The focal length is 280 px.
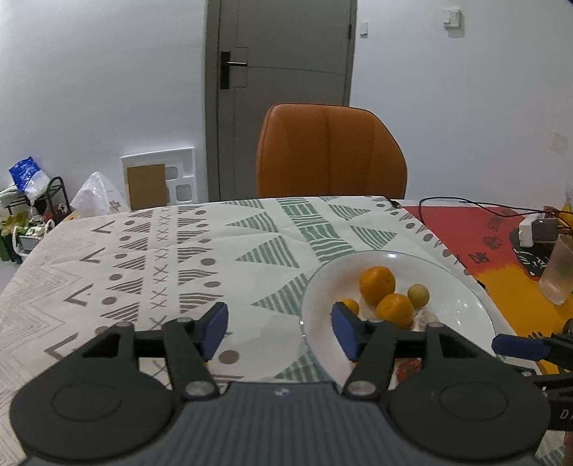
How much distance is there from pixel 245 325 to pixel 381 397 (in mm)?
211

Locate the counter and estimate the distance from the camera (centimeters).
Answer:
(135, 254), 33.8 centimeters

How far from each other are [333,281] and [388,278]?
59 millimetres

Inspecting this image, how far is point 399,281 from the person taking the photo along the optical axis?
299 mm

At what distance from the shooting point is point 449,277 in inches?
11.09

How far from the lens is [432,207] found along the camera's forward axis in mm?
554

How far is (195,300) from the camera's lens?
27.1 cm

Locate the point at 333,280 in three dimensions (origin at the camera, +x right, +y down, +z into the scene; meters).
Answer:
(0.048, 0.049, 0.280)

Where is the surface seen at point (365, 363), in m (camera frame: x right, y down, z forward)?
(0.023, 0.037, 0.070)

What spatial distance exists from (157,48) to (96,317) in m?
1.523

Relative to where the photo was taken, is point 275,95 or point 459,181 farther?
point 275,95

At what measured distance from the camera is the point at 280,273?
0.323 metres

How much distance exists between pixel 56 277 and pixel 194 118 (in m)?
1.367

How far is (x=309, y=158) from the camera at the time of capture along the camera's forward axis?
0.728 m

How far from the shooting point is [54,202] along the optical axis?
1313 mm

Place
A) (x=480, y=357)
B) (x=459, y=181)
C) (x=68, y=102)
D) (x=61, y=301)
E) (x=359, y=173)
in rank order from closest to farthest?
1. (x=480, y=357)
2. (x=61, y=301)
3. (x=359, y=173)
4. (x=459, y=181)
5. (x=68, y=102)

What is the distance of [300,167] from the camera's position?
2.336 ft

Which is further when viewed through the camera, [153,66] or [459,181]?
[153,66]
